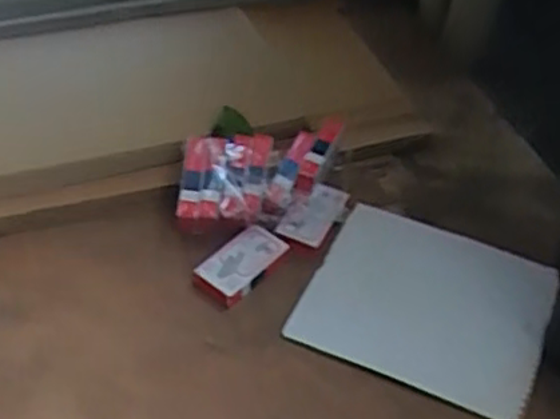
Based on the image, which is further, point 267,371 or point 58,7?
point 58,7

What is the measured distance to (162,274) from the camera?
1.892ft

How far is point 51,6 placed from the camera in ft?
2.506

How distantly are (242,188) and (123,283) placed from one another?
117 mm

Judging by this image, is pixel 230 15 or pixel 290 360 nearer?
pixel 290 360

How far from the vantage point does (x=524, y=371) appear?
1.762 ft

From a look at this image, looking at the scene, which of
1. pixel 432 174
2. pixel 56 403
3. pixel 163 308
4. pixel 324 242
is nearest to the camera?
pixel 56 403

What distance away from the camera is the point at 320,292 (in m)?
0.576

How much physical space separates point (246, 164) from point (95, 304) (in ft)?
0.515

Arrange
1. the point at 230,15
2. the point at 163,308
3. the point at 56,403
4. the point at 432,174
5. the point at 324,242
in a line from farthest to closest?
the point at 230,15
the point at 432,174
the point at 324,242
the point at 163,308
the point at 56,403

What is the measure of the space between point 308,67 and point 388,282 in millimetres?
402

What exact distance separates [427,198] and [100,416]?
35.3 cm

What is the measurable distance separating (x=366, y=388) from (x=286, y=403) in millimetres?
56

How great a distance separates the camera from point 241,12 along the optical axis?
32.41 inches

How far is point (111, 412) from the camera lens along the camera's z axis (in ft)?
1.616

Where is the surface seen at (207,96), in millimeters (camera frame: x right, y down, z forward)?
(-84, -132, 895)

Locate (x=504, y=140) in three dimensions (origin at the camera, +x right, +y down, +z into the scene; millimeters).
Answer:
(215, -66, 724)

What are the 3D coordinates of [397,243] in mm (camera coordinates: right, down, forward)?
(96, 28, 617)

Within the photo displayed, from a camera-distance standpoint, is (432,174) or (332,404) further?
(432,174)

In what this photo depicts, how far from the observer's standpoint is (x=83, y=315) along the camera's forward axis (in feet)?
1.786

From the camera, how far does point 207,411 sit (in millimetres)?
495

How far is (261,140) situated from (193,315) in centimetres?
15.3

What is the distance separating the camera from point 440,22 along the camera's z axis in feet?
2.980
